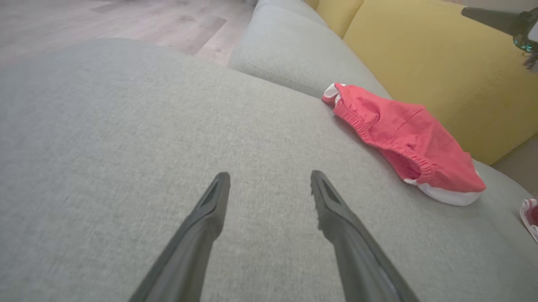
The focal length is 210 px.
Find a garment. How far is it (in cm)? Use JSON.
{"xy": [395, 125], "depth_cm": 30.6}
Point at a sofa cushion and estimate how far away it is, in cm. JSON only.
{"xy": [290, 51], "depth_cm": 59.4}
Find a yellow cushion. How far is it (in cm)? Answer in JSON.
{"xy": [337, 11], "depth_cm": 156.4}
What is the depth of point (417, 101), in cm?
64.4
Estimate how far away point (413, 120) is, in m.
0.308
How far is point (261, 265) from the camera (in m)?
0.146
